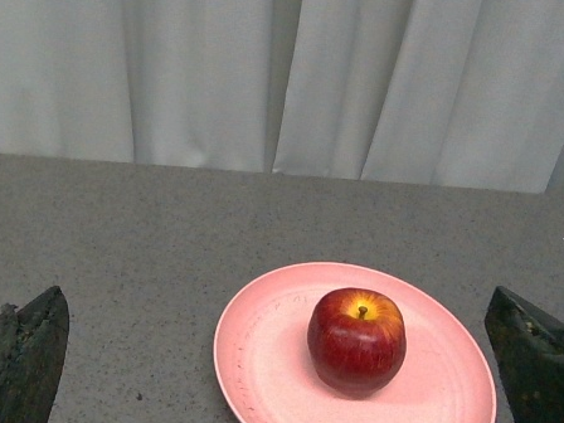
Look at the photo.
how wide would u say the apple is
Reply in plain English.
About 74 mm across.
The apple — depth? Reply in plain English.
Depth: 372 mm.
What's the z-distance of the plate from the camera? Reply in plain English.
Estimated at 425 mm.
